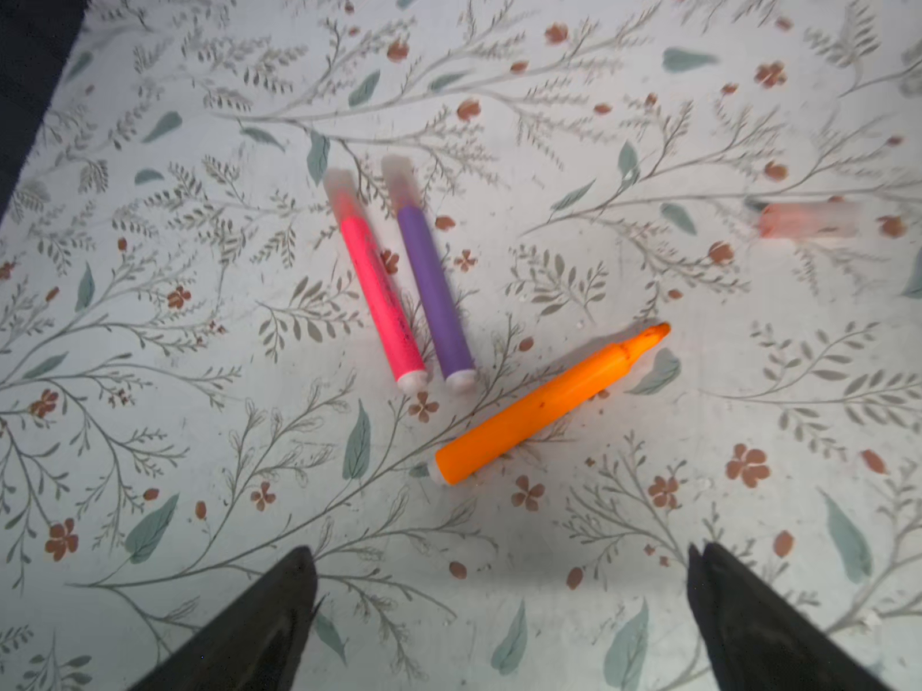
What lateral correction lines the TCP up with the orange pen at x=549, y=403? (in cm) A rough figure will do.
2 centimetres to the right

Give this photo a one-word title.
Markers

how far left-right is the purple pen at x=433, y=287 relative to the hand
(in cm) A rough figure will do.
3 centimetres to the left

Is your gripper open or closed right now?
My gripper is open, with its two dark fingers spread well apart.

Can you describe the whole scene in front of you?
I'm looking down at a pale surface printed with vines, leaves and small reddish flowers. A pink pen and a purple pen lie side by side, with an uncapped orange marker near them and a translucent orange-red cap-like piece off to the right. Two blurry dark gripper fingers show at the bottom edge.

